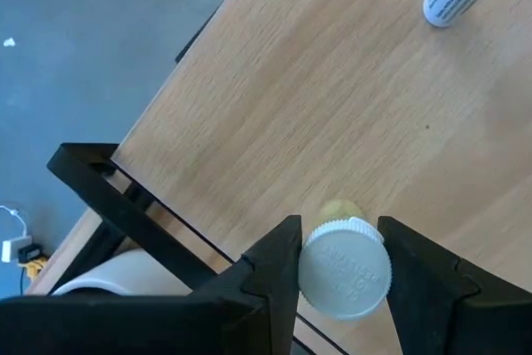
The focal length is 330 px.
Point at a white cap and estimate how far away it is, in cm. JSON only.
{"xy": [346, 267], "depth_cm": 8.8}
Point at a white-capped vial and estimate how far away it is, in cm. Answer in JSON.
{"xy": [451, 6], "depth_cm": 12.0}
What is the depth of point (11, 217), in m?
1.241
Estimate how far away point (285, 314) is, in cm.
7.0
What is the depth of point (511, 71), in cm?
13.8
